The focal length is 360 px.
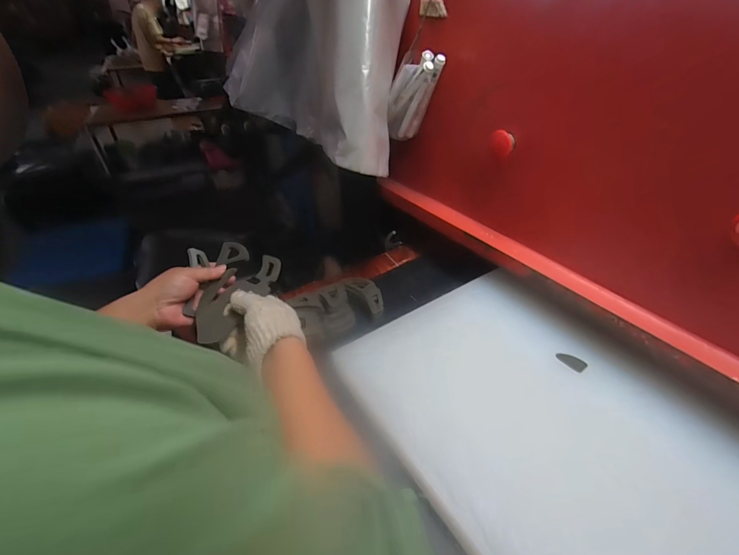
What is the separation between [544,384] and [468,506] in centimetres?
19.9

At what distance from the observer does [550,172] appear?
1.817ft

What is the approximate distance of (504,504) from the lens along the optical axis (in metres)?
0.481

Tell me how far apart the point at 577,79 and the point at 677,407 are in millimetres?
413

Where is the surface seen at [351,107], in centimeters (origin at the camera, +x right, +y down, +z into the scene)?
(-2.6, -24.9, 52.4)

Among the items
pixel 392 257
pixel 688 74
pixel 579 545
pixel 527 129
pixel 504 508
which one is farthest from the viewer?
pixel 392 257

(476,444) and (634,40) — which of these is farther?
(476,444)

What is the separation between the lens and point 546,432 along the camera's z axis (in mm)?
484

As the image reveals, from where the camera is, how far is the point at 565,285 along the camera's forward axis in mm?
494

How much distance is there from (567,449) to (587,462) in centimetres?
2.4

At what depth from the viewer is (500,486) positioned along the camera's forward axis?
1.612 ft

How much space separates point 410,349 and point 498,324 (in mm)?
142

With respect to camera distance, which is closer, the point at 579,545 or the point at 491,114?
the point at 579,545

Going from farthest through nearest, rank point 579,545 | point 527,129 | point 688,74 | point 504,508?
point 527,129 → point 504,508 → point 579,545 → point 688,74

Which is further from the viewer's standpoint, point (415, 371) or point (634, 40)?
point (415, 371)

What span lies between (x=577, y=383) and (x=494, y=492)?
0.188 metres

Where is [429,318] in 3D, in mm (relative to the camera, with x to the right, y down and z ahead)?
(97, 66, 577)

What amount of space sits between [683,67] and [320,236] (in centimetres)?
169.3

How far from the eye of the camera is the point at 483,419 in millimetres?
528

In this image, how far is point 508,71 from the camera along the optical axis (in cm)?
50.5

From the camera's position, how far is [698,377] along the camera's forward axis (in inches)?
15.61

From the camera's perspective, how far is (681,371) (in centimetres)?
40.9

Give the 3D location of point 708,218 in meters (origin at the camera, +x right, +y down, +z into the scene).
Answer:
(0.410, -0.071, 0.432)
